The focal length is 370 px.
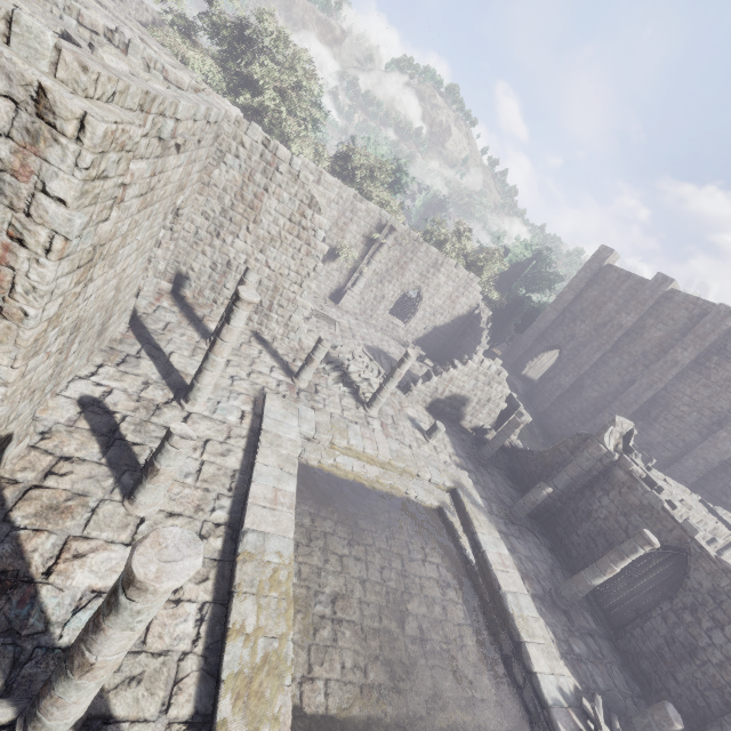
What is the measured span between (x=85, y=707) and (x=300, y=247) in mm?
13708

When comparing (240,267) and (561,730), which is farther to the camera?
(240,267)

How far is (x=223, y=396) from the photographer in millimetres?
11680

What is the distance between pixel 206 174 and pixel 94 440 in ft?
31.4

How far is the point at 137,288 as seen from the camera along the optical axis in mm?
11359

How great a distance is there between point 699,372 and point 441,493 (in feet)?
66.5

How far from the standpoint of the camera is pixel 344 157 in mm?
25656

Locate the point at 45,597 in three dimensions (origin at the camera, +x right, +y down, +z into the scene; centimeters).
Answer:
(-495, 359, 565)

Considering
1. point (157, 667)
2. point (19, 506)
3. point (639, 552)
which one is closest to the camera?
point (157, 667)

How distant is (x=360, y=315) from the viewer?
2727 cm

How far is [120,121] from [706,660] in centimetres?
1918

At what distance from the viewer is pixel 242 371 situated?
1330 cm

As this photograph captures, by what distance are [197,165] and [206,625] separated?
12080 mm

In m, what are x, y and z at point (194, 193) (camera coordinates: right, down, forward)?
(-5.96, -6.00, 12.76)

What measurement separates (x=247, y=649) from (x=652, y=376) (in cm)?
2828

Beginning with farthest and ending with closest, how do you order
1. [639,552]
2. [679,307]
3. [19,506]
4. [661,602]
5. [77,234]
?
[679,307], [661,602], [639,552], [19,506], [77,234]

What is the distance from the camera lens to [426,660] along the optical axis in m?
8.84

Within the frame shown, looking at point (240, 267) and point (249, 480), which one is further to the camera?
point (240, 267)

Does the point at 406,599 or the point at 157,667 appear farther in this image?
the point at 406,599

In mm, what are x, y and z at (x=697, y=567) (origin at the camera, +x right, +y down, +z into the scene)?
(11114, 6752, 12242)

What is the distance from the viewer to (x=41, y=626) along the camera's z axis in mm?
5387

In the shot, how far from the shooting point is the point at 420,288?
1056 inches

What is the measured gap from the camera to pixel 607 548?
14586 mm
